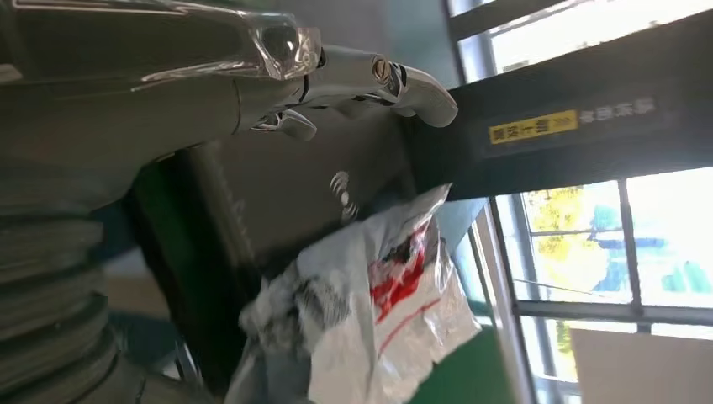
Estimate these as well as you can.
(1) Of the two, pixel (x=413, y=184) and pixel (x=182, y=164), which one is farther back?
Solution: pixel (x=413, y=184)
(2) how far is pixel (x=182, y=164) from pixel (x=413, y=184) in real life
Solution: 32.1 centimetres
